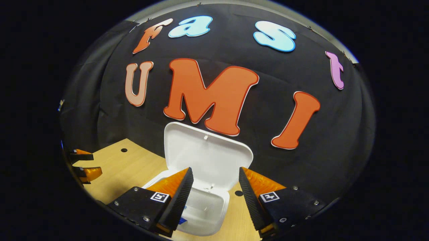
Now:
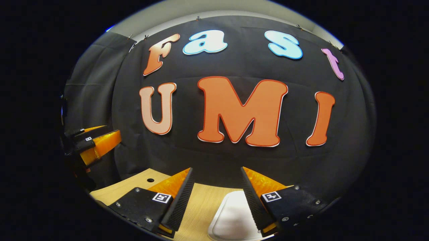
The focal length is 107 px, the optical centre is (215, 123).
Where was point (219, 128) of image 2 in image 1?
[181, 107]
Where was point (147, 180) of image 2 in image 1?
[121, 149]
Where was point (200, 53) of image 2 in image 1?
[181, 37]
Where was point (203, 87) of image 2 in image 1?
[173, 67]
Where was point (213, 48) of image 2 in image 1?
[194, 33]
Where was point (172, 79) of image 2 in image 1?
[152, 58]
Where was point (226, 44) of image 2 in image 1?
[208, 29]
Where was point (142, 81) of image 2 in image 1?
[131, 58]
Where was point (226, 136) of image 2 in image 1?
[187, 115]
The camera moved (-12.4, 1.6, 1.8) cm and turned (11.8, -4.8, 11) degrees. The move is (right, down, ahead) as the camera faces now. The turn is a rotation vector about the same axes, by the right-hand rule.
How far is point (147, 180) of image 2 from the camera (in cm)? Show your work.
Match in image 1: (121, 149)
Lens distortion: too large to triangulate
Depth by eye ≈ 51.6 cm
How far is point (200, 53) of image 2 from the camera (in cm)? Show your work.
Match in image 1: (181, 37)
Lens distortion: too large to triangulate
Depth by eye ≈ 37.5 cm
